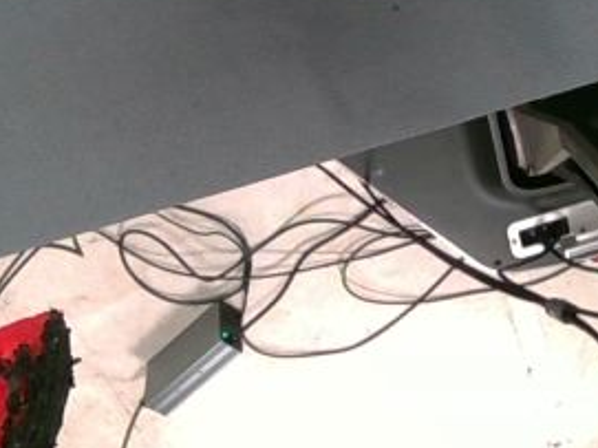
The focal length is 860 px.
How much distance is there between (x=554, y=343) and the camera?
1615 mm

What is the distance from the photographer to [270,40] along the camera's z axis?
0.756 ft

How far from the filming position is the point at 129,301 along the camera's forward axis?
1.47 m

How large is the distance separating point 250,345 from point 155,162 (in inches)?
52.11

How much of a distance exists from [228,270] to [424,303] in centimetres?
35.3

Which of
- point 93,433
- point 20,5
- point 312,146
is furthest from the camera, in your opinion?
point 93,433

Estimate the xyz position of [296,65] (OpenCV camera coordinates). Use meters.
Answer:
(-0.001, -0.044, 0.236)

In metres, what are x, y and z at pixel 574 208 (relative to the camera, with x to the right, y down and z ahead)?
(0.322, -0.019, 1.006)

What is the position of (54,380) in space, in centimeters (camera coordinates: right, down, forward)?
(-2.6, 1.6, 9.2)

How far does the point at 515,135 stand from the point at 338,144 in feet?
2.32

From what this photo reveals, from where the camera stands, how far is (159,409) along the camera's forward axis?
1530 mm

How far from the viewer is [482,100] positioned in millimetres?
249

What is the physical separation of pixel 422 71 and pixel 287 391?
1.44 meters

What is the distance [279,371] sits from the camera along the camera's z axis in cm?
159.8

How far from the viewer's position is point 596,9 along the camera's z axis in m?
0.23

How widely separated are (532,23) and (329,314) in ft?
4.28

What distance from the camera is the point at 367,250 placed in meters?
1.44

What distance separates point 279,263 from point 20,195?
119.3 cm

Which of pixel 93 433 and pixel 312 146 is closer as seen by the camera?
pixel 312 146

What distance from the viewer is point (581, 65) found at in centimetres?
24.4

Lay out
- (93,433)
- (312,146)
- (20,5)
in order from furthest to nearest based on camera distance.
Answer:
(93,433), (312,146), (20,5)
